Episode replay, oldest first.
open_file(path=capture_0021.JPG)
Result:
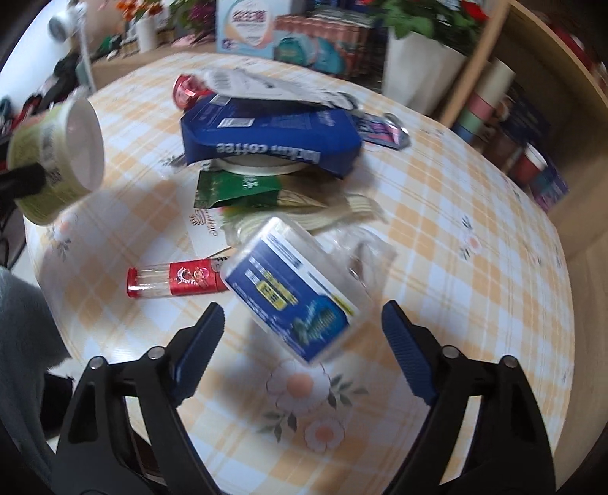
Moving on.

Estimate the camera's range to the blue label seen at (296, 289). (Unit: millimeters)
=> 121 mm
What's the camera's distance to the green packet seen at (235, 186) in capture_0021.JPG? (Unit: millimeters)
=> 158 mm
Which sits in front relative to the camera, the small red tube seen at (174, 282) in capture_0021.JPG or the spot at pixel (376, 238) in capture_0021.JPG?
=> the small red tube seen at (174, 282) in capture_0021.JPG
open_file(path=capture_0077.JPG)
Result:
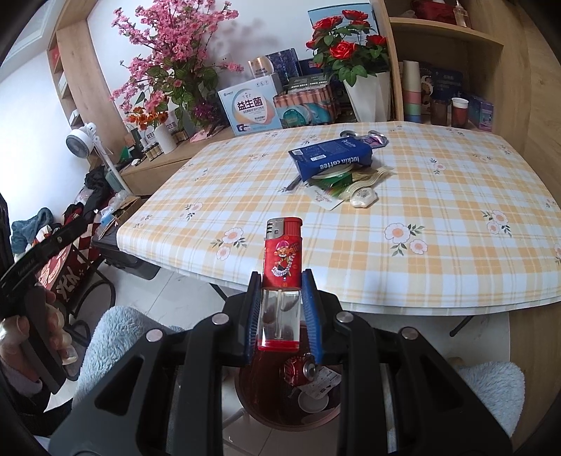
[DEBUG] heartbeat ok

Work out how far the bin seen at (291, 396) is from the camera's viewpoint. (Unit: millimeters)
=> 478 mm
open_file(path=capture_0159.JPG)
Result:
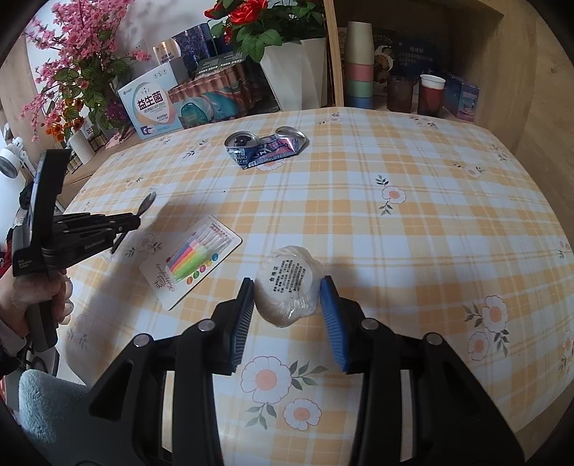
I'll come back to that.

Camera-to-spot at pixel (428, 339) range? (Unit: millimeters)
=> 61 mm
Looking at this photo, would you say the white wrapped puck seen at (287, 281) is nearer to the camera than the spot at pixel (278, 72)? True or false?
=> true
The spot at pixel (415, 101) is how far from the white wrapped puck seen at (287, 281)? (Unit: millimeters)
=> 597 mm
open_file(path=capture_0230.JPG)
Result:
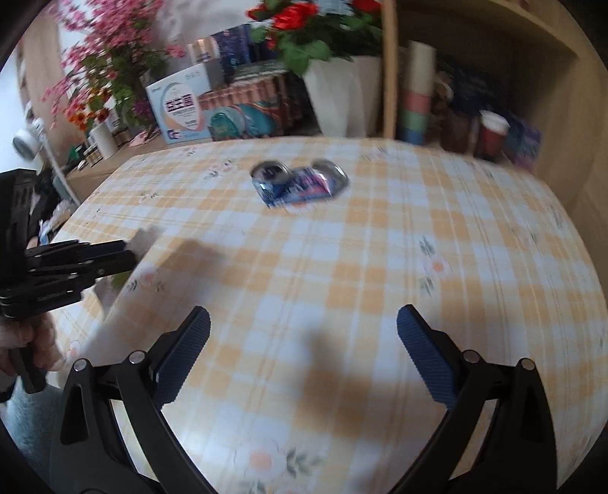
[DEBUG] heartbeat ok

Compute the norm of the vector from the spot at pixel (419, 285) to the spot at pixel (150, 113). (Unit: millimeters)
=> 1145 mm
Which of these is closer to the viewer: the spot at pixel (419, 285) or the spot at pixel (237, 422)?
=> the spot at pixel (237, 422)
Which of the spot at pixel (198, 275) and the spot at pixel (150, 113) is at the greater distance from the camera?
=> the spot at pixel (150, 113)
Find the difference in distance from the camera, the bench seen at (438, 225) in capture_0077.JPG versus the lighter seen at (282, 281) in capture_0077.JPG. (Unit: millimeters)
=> 144 mm
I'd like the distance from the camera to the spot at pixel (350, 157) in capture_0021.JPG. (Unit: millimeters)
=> 178 mm
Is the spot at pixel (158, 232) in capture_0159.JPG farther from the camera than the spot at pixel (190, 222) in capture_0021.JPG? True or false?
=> true
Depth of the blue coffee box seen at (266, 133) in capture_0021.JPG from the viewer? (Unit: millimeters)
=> 163 mm
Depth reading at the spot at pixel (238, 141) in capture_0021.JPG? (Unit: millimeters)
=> 154 mm
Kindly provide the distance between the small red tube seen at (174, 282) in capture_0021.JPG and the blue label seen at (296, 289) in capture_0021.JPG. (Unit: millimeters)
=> 86 mm
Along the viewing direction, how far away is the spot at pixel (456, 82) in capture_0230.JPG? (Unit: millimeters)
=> 409 mm
